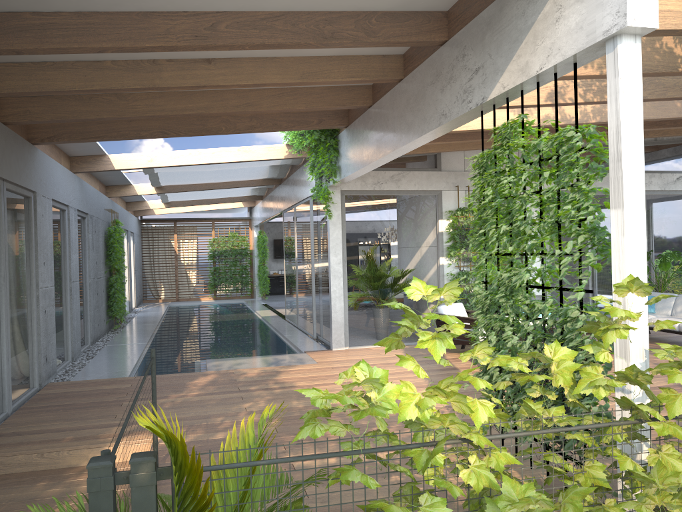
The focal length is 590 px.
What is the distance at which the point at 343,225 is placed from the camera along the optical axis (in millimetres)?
9838

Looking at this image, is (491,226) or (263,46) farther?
(263,46)

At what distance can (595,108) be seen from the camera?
8.41 m

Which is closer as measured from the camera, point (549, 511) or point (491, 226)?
point (549, 511)

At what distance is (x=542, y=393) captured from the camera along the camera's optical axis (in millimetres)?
2748

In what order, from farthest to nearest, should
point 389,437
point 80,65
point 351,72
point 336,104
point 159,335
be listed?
point 159,335
point 336,104
point 351,72
point 80,65
point 389,437

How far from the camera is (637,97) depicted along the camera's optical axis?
10.3 ft

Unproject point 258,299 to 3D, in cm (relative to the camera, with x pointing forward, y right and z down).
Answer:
(2204, -309, 163)

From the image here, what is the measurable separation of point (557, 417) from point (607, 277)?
962 cm

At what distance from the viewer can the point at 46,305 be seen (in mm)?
7766

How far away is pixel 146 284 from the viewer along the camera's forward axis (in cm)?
2378

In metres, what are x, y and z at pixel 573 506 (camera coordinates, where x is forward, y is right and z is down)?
(1.87, 0.74, 0.79)

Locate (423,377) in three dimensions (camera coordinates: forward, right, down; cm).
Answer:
(220, 31, 45)

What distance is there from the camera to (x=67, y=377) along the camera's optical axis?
8133 millimetres

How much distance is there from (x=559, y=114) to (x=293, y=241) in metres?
6.81

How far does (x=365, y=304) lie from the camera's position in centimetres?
997

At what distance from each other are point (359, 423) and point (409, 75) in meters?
3.48

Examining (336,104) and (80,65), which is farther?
(336,104)

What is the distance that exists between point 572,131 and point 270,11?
2600mm

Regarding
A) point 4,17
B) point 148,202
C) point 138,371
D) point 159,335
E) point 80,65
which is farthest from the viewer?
point 148,202

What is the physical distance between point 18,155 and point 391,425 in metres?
5.10

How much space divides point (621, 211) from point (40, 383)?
7035 mm

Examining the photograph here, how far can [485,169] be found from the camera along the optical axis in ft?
15.5
